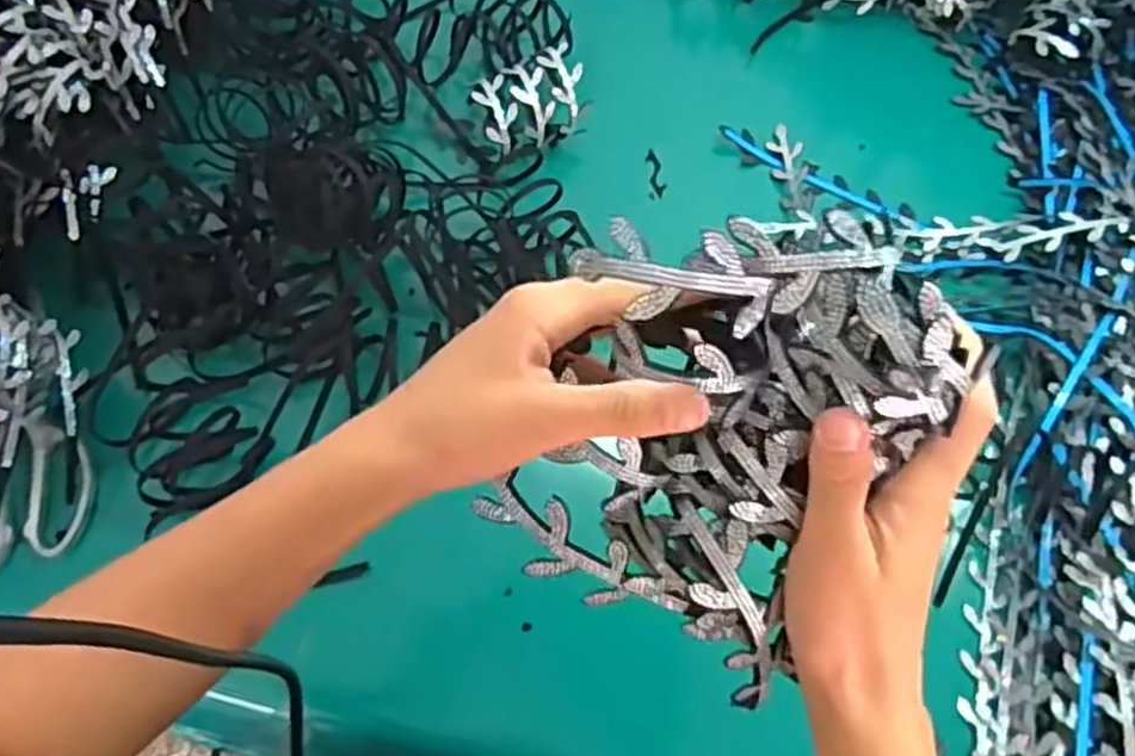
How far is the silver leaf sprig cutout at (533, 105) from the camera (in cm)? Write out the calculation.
Opposite edges: (483, 127), (581, 80)
Actual span ≈ 8.9 cm
Span in pixels = sqrt((581 - 483)^2 + (127 - 80)^2) = 109 px
Focal length ≈ 860 px
Depth = focal length * actual span / span in pixels = 860 * 8.9 / 109 = 70.2 cm
